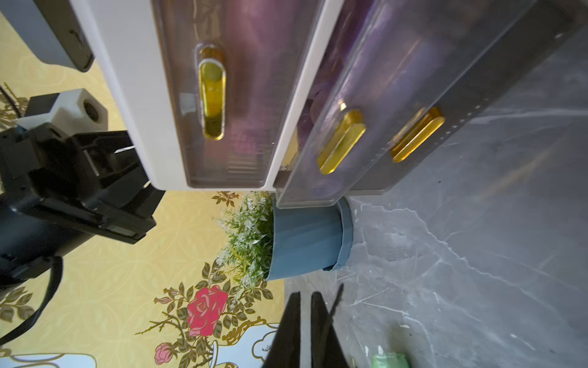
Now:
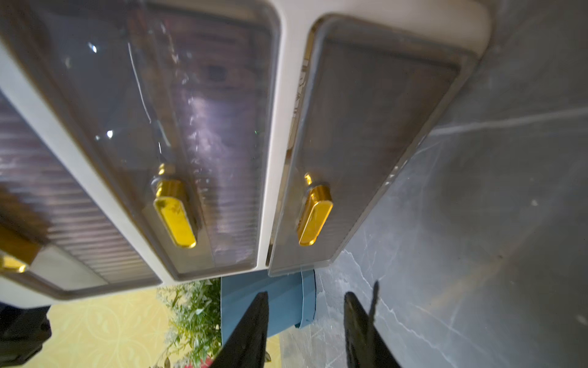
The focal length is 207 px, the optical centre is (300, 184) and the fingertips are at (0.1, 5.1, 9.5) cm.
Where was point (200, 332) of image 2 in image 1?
[253, 260]
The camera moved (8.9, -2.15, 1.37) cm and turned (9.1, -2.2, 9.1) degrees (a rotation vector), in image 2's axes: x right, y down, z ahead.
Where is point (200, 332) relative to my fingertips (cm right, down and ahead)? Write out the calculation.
In image 1: (253, 260)
Lens distortion: small
With the camera's turn undone = (253, 260) rotated by (-9.1, 2.2, -9.1) degrees = (274, 306)
Shift in x = 274 - 200 = 74 px
Pixels from centre = 274 - 300 = -26 px
Depth = (focal length * move right - pixels from centre * move ahead) / shift = (207 * 8.9 - (-26) * 1.37) / 74 = (1842.3 - (-35.62)) / 74 = 1877.92 / 74 = 25.4 cm
Right of the camera ~ -12.3 cm
Down from the camera ~ 17.0 cm
Offset = (right, down, depth) - fingertips = (-12.3, 17.0, 25.4) - (0.1, 5.1, 9.5) = (-12.4, 11.9, 15.9) cm
Between the fingers? no
